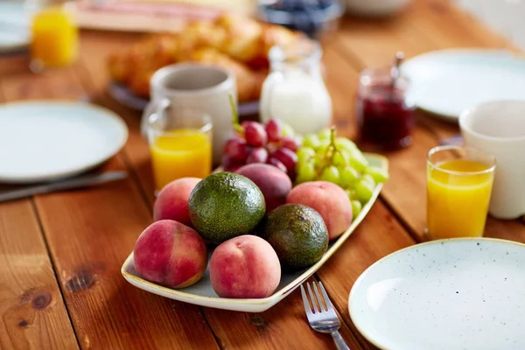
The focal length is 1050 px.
- camera depth of the fruit platter at (257,218): 1004 mm
- the glass of orange juice at (458,191) distance from lens: 1052 mm
- the glass of orange juice at (458,191) / the fruit platter at (257,218) distance: 208 mm
- depth of the white mug at (195,97): 1216 mm
- depth diff the surface at (200,129) - the surface at (222,267): 235 mm
- camera-to-surface at (113,250) distance: 1099 mm
- the white mug at (195,97) → the surface at (71,185) length: 177 mm
- distance from camera to the surface at (71,185): 1222 mm
